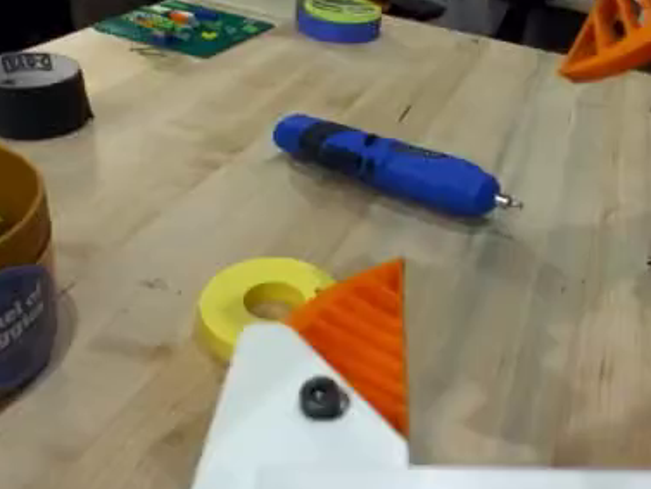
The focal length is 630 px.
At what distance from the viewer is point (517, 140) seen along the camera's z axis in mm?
646

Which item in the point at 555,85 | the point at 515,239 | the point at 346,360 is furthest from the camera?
the point at 555,85

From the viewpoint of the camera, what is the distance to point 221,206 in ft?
1.681

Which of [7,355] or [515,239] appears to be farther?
[515,239]

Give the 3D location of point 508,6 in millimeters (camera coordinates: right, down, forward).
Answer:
(522, -679, 1746)

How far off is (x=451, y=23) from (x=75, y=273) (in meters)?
1.396

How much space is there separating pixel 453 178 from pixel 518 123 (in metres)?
0.233

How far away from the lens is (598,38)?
197 mm

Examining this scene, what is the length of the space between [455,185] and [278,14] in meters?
0.534

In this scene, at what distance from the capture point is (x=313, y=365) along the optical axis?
14.4 centimetres

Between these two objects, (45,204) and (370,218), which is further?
(370,218)

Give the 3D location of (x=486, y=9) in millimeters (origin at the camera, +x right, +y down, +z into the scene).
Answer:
(427, -625, 1636)

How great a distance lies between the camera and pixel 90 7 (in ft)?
6.241

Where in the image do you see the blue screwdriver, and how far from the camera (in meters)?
(394, 165), 0.514 meters

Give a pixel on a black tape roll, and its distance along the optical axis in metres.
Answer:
(30,90), 0.560 metres

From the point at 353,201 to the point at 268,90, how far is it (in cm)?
23.9

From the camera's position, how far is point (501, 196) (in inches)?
20.02

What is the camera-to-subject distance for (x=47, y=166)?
54.8 cm

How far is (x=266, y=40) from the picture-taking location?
2.756 feet
